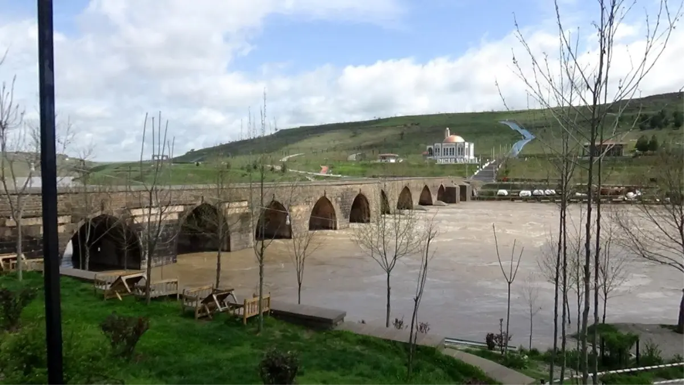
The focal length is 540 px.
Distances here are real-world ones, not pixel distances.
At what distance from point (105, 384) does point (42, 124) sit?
312 centimetres

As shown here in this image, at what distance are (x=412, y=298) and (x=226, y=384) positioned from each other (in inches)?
444

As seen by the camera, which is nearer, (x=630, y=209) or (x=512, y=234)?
(x=512, y=234)

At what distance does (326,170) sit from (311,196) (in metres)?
38.8

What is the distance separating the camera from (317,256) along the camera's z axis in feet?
91.2

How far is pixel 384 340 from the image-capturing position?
10539 millimetres

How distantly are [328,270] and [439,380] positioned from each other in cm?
1547

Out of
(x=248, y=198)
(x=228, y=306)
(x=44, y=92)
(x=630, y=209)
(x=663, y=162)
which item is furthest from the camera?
(x=630, y=209)

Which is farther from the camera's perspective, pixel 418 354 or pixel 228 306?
pixel 228 306

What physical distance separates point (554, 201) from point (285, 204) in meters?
22.5

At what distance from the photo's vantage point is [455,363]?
942cm

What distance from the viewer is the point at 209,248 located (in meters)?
30.1

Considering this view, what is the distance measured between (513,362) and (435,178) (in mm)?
55699

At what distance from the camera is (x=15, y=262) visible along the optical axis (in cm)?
1609

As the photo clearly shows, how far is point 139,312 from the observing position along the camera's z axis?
11891 millimetres

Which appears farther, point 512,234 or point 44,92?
point 512,234

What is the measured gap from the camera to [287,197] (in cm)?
3191

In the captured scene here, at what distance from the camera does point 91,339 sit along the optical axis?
856 centimetres

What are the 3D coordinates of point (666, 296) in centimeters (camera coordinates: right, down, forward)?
(1162, 371, 1920)

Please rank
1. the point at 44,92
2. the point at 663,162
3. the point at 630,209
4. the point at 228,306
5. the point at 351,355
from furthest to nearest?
1. the point at 630,209
2. the point at 663,162
3. the point at 228,306
4. the point at 351,355
5. the point at 44,92

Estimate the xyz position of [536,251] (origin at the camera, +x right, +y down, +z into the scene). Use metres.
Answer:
(10.49, 3.17, 28.97)

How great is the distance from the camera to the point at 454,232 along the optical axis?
1462 inches

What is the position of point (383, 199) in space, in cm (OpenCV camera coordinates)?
(364, 60, 4694)
